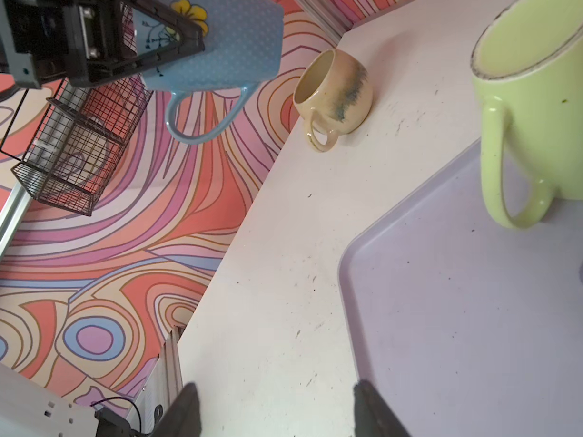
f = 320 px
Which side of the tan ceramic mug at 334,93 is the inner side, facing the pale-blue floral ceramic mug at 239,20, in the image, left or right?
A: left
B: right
A
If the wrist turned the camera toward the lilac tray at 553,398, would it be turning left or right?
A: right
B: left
A
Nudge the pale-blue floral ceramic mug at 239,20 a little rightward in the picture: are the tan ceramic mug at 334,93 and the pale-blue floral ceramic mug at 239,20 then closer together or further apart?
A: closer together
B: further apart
A
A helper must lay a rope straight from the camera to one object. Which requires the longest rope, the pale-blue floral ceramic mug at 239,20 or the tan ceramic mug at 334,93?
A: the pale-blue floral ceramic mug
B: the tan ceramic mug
B
